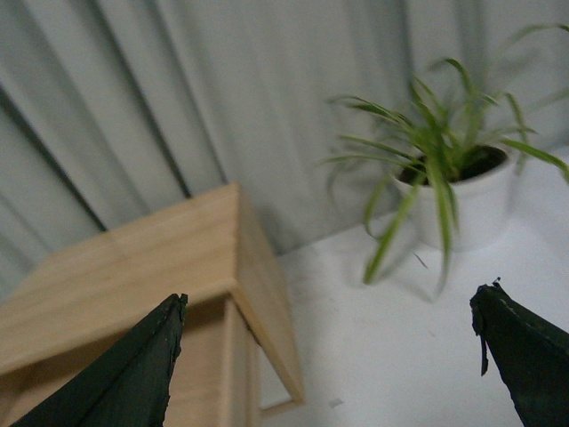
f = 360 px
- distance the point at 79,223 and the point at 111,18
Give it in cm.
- Roughly 33.4 centimeters.
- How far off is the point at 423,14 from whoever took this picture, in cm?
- Roughly 51.3 centimeters.
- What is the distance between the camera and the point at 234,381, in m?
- Roughly 0.281 meters.
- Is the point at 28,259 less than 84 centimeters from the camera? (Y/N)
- Y.
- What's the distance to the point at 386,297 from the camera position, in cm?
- Roughly 49.9 centimeters.
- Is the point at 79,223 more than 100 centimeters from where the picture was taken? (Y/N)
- N.
